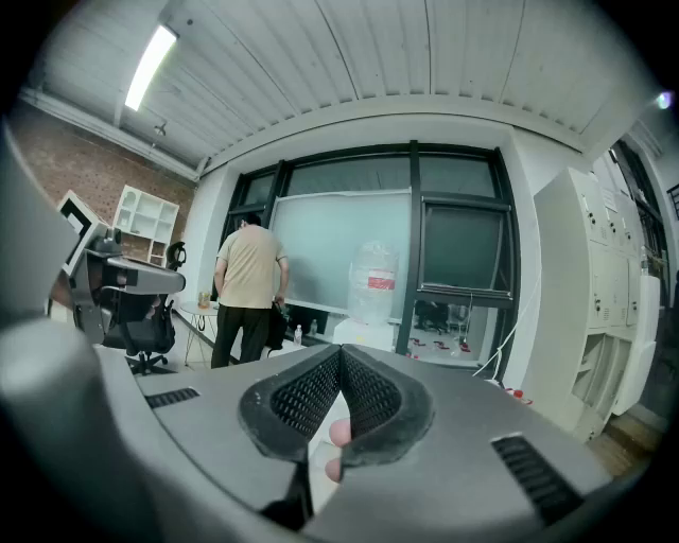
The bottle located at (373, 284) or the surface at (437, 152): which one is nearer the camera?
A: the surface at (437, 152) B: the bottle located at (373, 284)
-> B: the bottle located at (373, 284)
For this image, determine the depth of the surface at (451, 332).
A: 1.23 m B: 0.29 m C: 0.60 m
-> A: 1.23 m
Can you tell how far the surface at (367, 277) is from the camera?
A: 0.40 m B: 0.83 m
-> B: 0.83 m
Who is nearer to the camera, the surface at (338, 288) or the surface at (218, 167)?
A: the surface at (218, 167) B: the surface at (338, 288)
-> B: the surface at (338, 288)
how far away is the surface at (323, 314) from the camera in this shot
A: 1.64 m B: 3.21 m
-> A: 1.64 m
